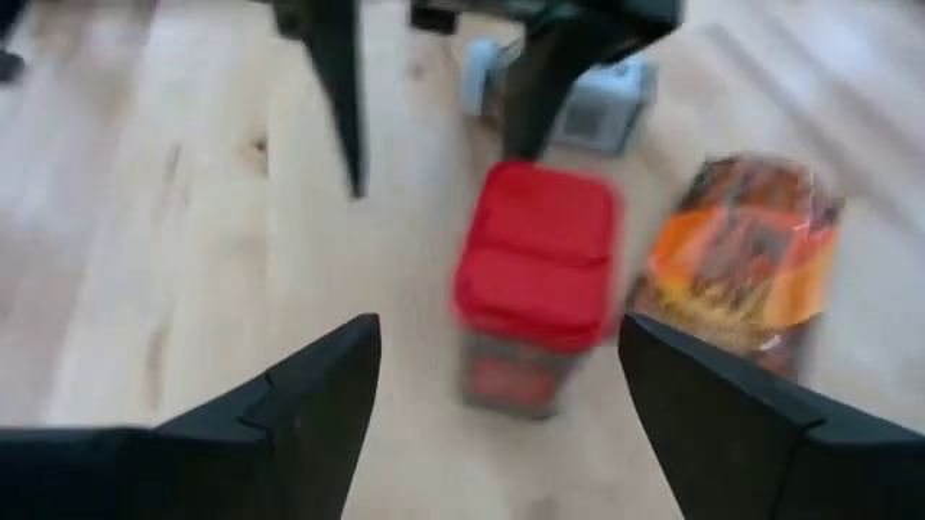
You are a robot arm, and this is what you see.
1. Would turning the camera right swing it away from or toward the orange-red packet at (733, 279)? Format: JSON
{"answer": "toward"}
2. Relative to the orange-red packet at (733, 279), is steering to the right a move away from or toward it? Format: JSON
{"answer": "toward"}
